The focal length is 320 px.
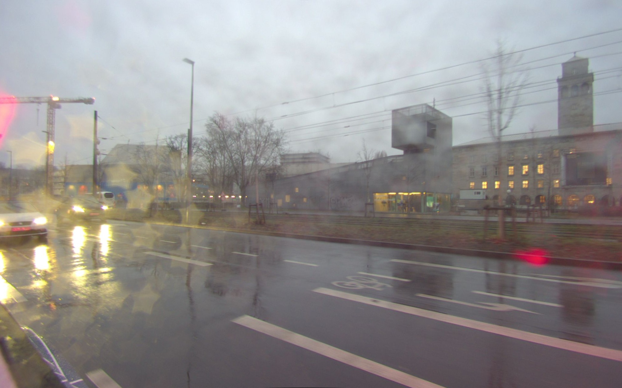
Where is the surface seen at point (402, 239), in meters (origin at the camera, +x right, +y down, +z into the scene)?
(2.97, 1.39, 9.97)

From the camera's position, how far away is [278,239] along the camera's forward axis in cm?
1154

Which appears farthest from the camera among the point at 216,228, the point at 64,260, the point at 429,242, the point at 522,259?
the point at 216,228

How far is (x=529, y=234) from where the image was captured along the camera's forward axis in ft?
36.1

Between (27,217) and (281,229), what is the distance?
971 cm

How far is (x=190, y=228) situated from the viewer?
1570 cm

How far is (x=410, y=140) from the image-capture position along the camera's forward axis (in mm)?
41594

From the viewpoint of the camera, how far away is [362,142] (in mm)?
23905

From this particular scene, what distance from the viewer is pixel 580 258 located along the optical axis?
22.4 ft

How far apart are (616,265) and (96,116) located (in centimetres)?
3805

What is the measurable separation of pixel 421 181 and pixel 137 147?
199 ft

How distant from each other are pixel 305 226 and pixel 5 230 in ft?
37.0

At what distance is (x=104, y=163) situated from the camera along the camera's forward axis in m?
28.5

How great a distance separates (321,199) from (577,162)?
34874 millimetres

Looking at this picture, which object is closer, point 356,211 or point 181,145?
point 356,211

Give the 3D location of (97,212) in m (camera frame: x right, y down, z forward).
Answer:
(-13.63, 1.28, 21.05)

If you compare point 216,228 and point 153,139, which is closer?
point 216,228

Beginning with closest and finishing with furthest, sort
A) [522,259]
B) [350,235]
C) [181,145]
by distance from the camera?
[522,259], [350,235], [181,145]

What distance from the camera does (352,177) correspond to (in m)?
47.5

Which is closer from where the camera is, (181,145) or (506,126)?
(506,126)

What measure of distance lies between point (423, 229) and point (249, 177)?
69.0m

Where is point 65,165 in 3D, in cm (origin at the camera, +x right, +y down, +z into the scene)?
(-2541, -283, 3414)

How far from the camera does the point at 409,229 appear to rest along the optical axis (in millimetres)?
13186
